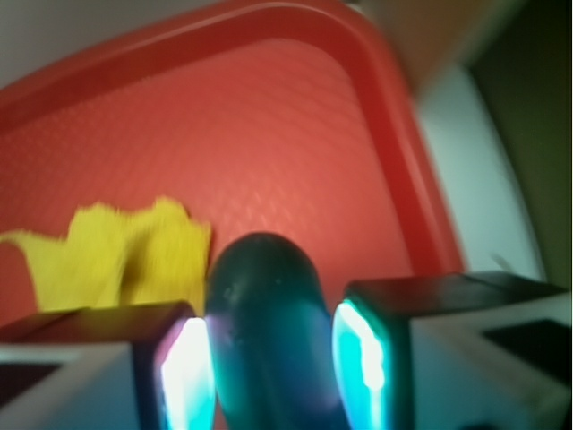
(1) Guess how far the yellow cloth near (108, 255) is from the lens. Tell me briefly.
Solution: About 133 mm from the camera.
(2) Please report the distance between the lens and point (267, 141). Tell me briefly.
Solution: Roughly 142 mm.
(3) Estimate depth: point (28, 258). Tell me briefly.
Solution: 135 mm or so.
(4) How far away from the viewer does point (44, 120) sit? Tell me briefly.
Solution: Close to 147 mm.
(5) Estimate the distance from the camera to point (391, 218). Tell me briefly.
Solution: Maybe 136 mm.
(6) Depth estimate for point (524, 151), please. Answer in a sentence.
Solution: It's about 126 mm away.
